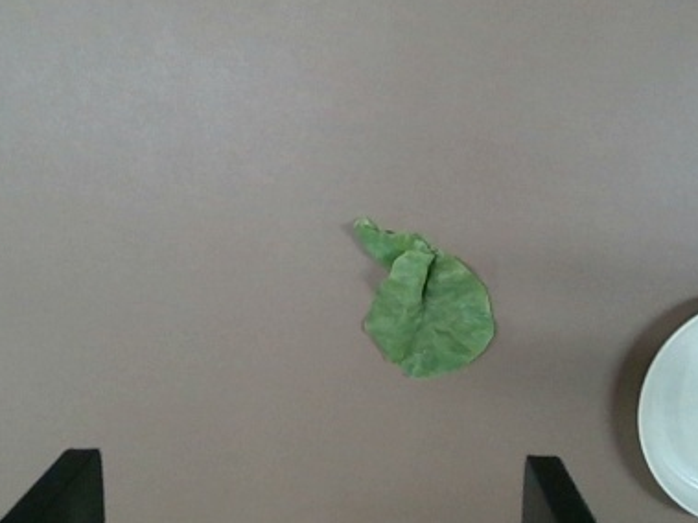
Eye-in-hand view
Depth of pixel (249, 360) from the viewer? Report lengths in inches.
It's 24.4 inches away.

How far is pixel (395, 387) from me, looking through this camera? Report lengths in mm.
Looks like 619 millimeters.

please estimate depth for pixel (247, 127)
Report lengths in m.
Pixel (247, 127) sits about 0.593 meters away.

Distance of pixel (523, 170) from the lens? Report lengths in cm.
It's 59.0 centimeters away.

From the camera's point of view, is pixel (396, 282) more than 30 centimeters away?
yes

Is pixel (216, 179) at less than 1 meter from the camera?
yes

